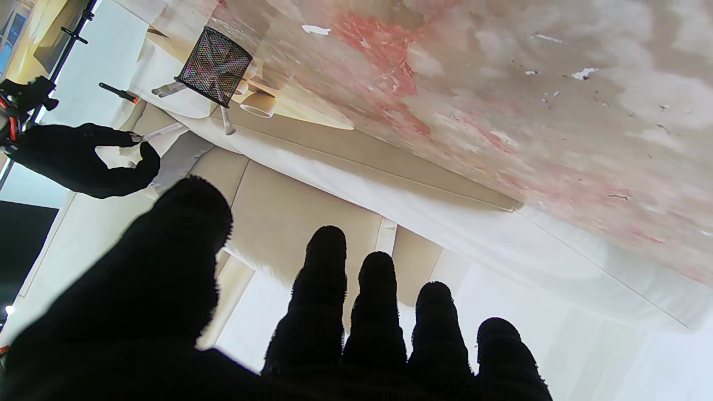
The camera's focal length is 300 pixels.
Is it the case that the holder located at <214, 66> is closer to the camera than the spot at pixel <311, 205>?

yes

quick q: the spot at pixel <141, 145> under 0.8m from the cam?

yes

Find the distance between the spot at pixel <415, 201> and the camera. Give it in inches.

22.1in

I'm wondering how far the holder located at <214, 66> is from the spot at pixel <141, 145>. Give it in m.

0.172m

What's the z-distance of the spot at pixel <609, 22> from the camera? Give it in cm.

11.5cm

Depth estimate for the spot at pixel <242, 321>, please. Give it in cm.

67.7cm

